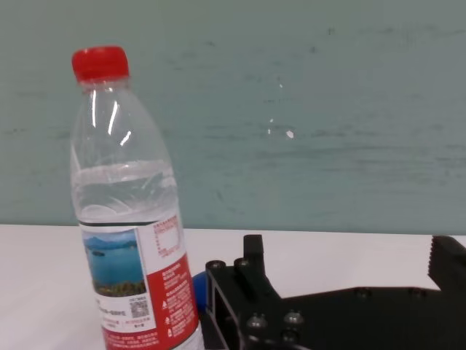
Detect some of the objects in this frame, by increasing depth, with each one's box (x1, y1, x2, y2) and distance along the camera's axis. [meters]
1. plastic water bottle: [71, 47, 204, 350], 0.257 m
2. blue round object: [192, 272, 207, 313], 0.370 m

